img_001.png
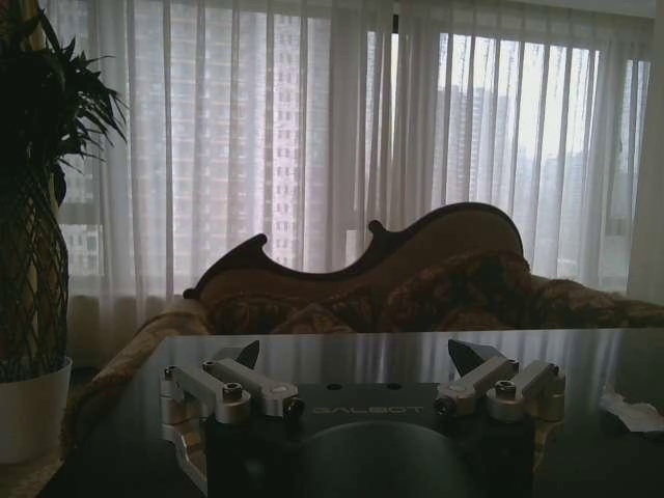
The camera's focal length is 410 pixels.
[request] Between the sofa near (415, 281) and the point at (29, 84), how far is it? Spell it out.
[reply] One hundred sixty-nine centimetres
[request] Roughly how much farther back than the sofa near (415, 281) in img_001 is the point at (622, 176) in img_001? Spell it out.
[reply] One hundred five centimetres
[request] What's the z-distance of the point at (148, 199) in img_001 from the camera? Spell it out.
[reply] Two hundred thirty-four centimetres
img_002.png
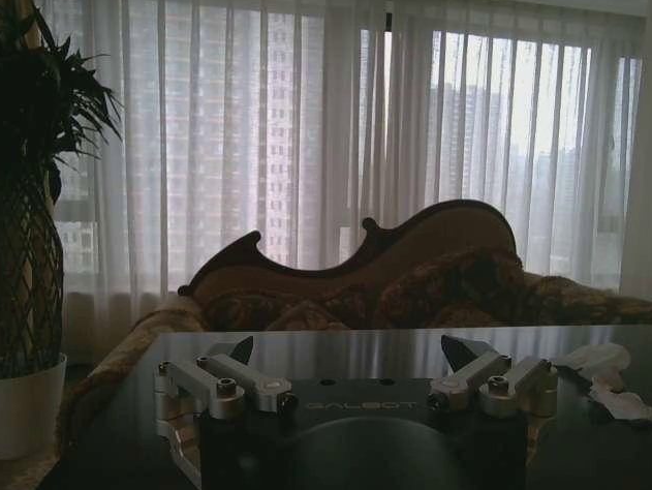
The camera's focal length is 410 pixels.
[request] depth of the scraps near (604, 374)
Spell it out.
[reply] Fifty-five centimetres
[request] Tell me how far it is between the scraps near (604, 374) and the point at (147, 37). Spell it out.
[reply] Two hundred fifty-eight centimetres
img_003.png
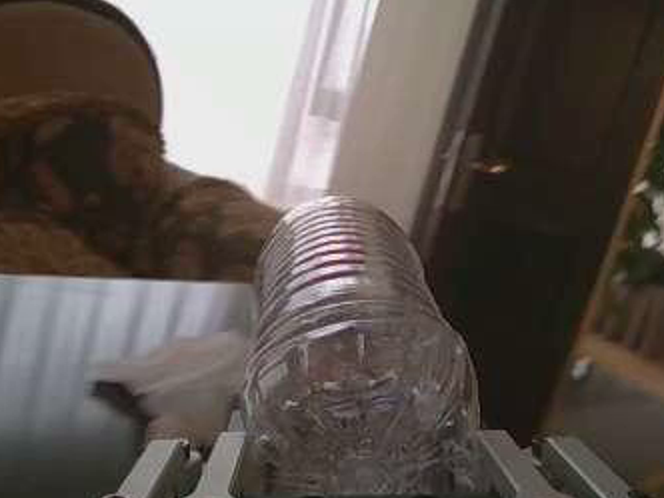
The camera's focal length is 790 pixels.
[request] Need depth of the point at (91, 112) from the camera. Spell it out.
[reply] One hundred sixty-four centimetres
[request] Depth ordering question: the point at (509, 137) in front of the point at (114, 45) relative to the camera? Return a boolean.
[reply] False
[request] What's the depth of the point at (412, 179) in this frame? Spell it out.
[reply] Two hundred forty-six centimetres
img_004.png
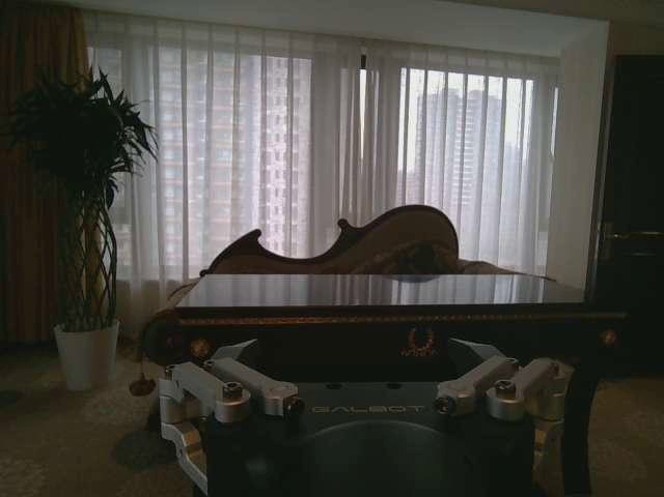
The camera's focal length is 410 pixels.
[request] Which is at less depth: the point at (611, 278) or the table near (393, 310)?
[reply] The table near (393, 310)
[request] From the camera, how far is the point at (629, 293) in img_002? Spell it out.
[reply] Two hundred thirty-one centimetres
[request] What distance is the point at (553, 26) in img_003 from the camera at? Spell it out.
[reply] Two hundred thirty-six centimetres
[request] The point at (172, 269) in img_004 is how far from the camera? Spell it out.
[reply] Three hundred five centimetres
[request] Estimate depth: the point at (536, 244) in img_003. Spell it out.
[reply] Two hundred fifty-nine centimetres
